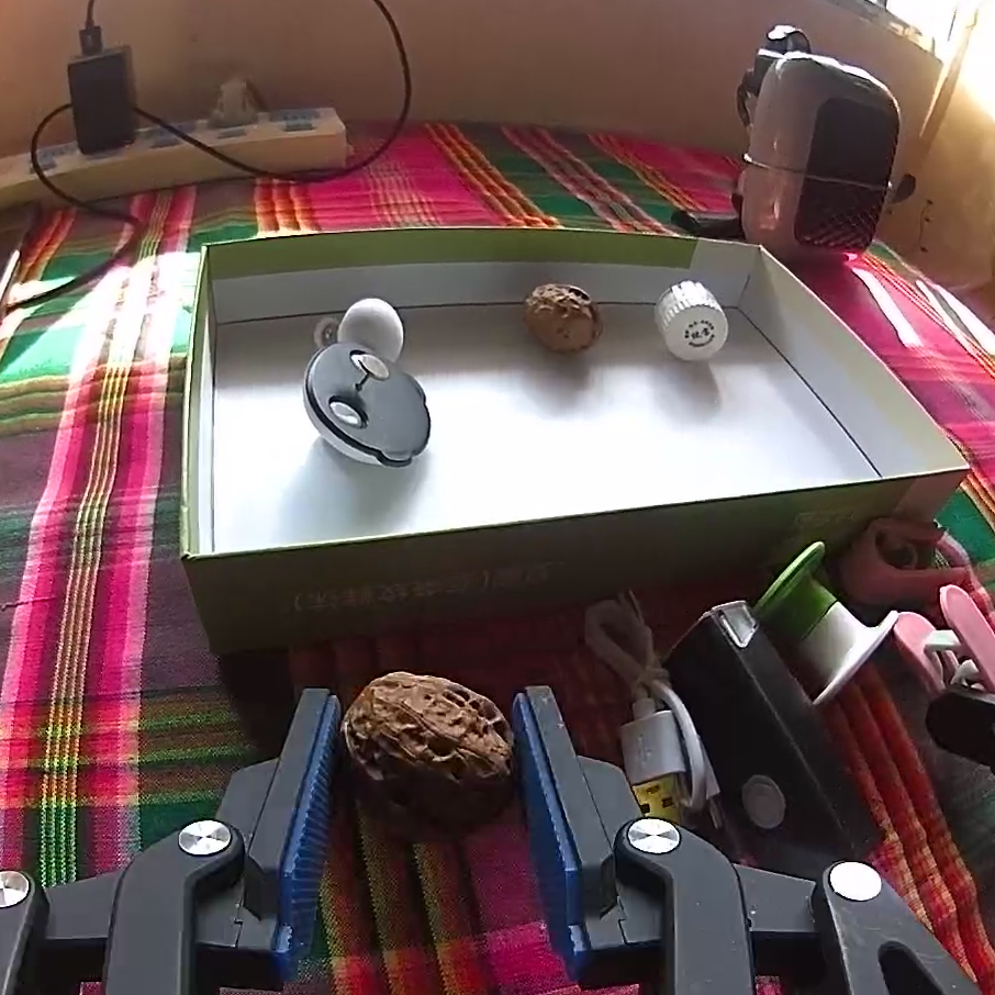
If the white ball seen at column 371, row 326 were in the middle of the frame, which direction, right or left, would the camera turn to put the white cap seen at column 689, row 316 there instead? right
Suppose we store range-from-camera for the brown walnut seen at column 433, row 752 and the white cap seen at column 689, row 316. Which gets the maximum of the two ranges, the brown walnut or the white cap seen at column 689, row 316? the white cap
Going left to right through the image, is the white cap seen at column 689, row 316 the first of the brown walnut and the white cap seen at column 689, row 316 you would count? no
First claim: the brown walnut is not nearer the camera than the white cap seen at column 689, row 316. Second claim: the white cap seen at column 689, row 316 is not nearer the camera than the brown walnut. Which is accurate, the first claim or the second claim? the second claim
